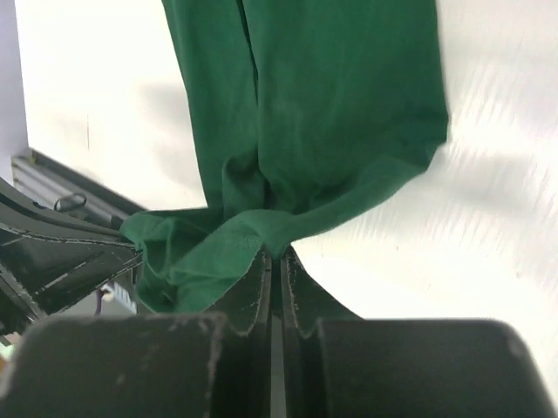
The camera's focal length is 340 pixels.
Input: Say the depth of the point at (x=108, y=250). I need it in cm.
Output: 24 cm.
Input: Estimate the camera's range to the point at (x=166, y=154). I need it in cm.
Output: 37 cm.
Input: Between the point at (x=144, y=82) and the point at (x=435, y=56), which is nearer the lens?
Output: The point at (x=435, y=56).
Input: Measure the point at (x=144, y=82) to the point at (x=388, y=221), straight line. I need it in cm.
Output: 30 cm.
